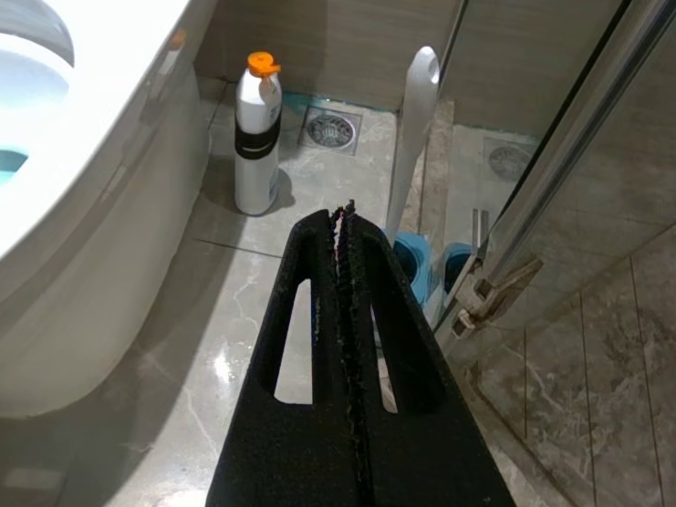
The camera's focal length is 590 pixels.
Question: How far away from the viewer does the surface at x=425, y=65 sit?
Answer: about 46.4 centimetres

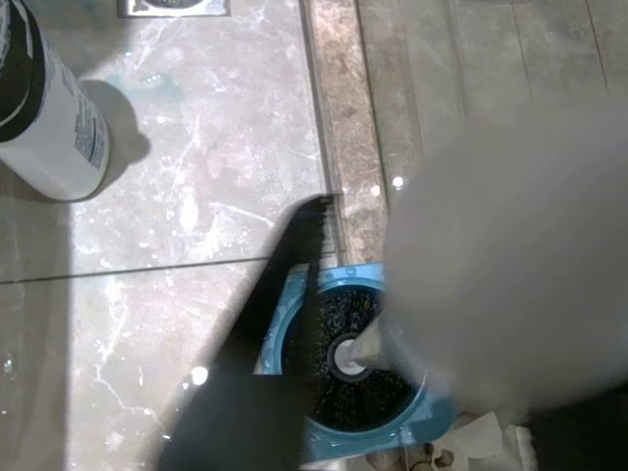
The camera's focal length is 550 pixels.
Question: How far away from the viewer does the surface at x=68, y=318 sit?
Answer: about 45.7 centimetres

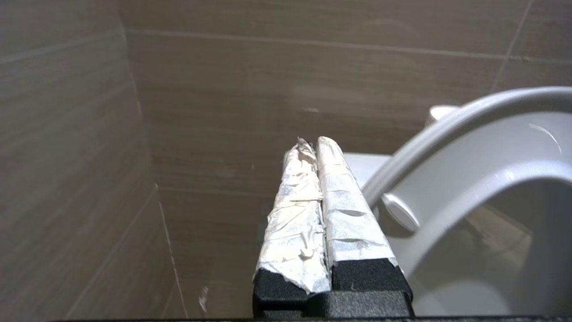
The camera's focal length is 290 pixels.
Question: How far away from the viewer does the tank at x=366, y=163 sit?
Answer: about 45.5 centimetres

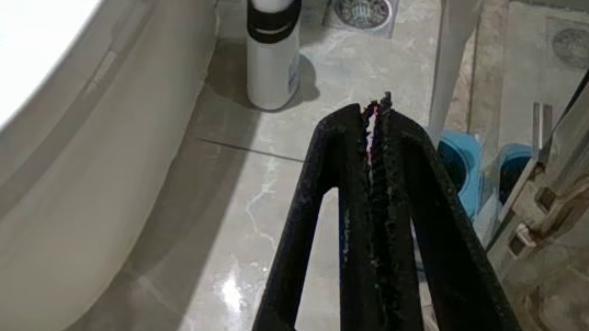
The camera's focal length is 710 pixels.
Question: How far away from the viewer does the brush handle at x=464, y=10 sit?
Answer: about 50.8 centimetres

